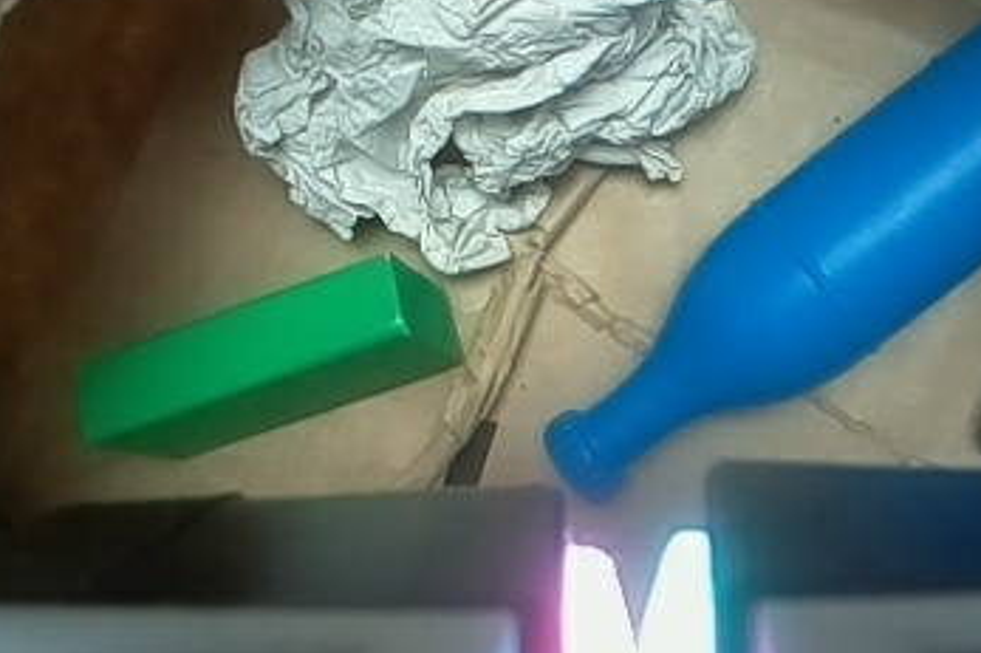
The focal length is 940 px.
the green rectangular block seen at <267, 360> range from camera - 15.8cm.
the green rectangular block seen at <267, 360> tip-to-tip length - 6.8cm.
